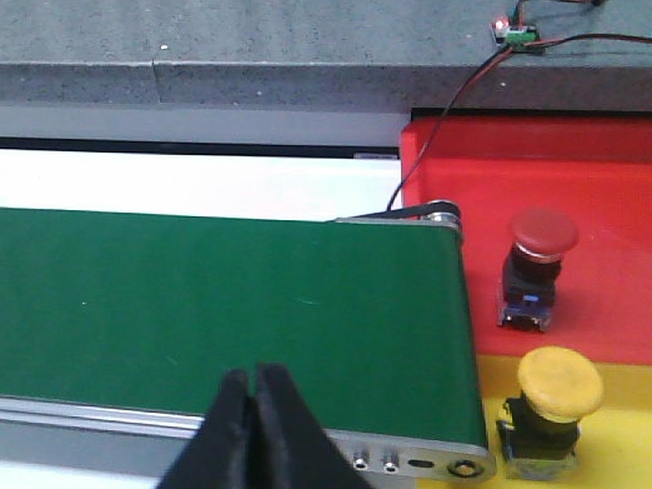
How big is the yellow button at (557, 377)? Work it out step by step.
Real span ≈ 3.7 cm
Edges: (543, 347), (578, 418)
Span in the image = √((578 - 543)² + (418 - 347)²) = 79 px
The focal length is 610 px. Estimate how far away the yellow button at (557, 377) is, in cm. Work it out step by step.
Distance from the camera = focal length · real span / span in the image = 610 · 3.7 / 79 = 28.6 cm
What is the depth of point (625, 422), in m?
0.359
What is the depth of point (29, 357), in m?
0.338
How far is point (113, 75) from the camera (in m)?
0.536
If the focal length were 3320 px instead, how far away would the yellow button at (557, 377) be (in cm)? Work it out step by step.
Distance from the camera = focal length · real span / span in the image = 3320 · 3.7 / 79 = 155.5 cm
